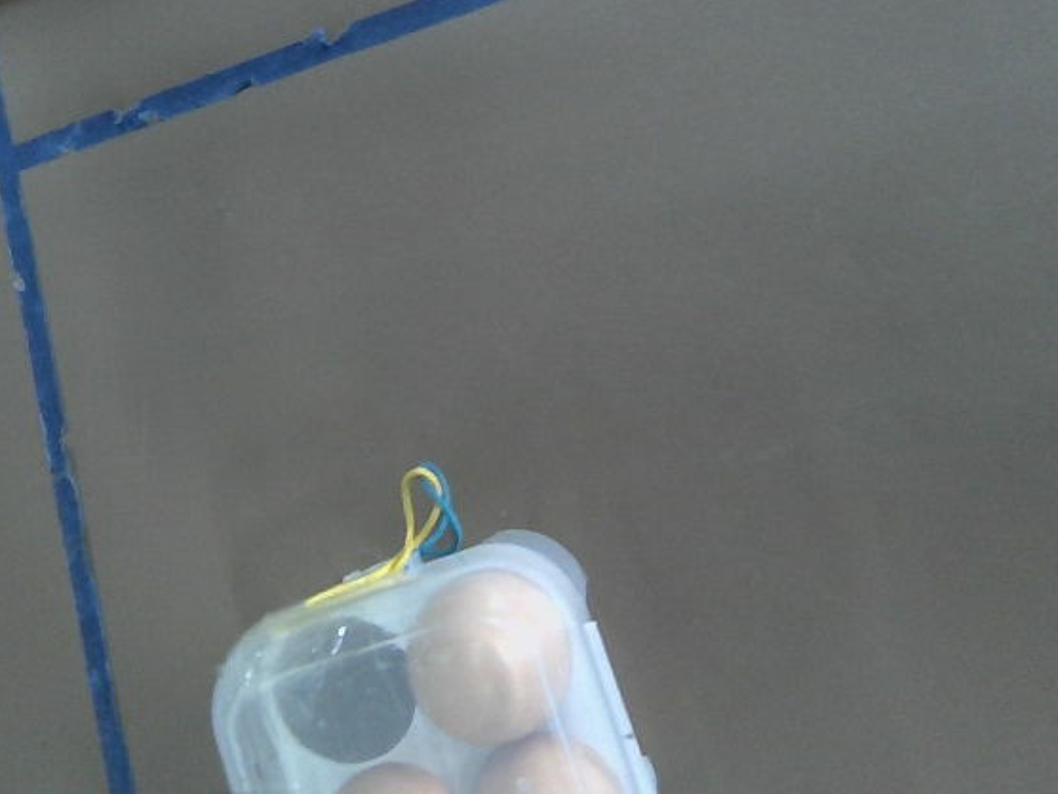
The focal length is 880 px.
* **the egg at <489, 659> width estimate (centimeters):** 4.3
